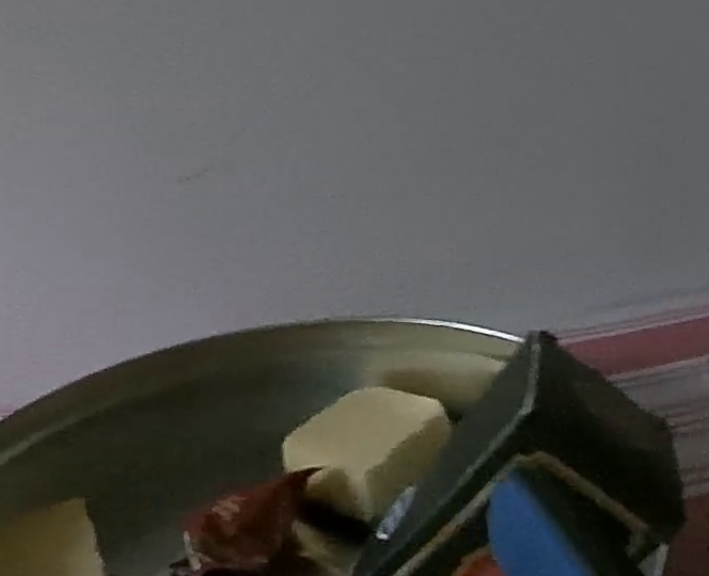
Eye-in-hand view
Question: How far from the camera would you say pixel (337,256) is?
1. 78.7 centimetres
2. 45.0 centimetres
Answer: 2

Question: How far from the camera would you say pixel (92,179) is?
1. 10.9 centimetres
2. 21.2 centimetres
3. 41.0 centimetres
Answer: 3

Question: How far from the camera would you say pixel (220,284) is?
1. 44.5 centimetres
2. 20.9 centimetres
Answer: 1

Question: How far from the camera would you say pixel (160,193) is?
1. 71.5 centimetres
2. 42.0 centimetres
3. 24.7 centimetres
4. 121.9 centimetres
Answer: 2

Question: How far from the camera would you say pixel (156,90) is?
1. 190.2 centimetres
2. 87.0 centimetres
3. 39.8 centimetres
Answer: 3

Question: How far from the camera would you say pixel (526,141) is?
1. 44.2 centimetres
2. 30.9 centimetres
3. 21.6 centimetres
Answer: 1

